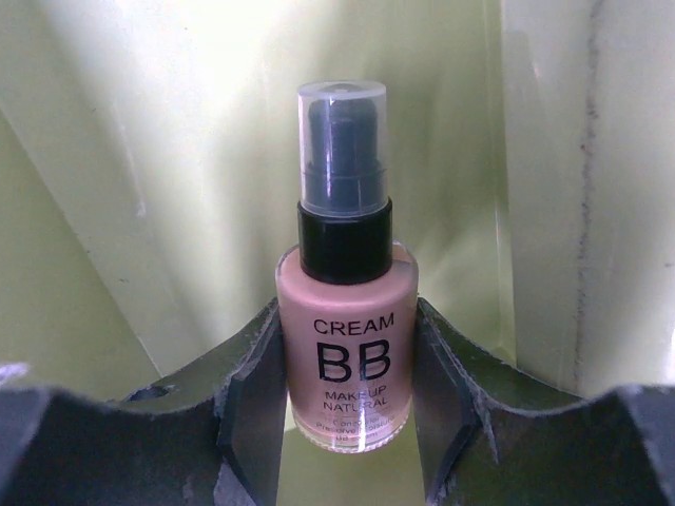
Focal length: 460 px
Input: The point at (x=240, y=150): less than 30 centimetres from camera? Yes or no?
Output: Yes.
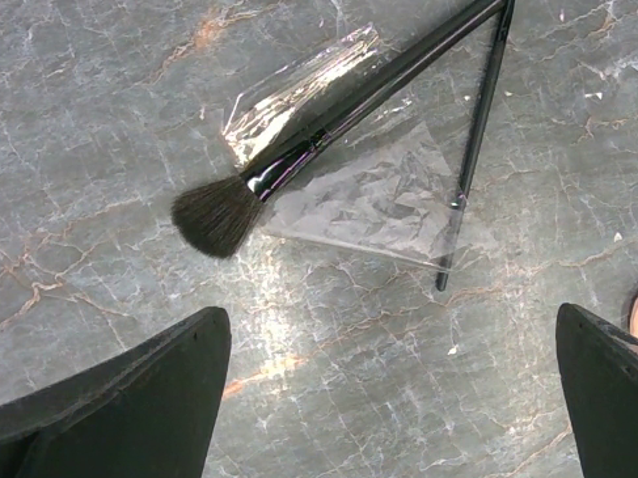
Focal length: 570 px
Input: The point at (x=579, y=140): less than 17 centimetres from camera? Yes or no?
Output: No.
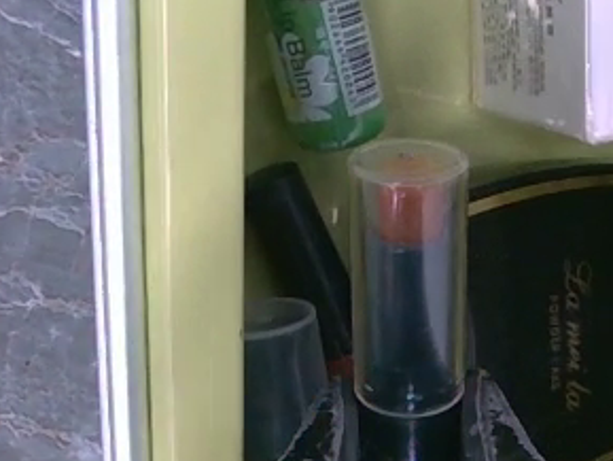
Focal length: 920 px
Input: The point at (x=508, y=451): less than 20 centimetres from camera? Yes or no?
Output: Yes.
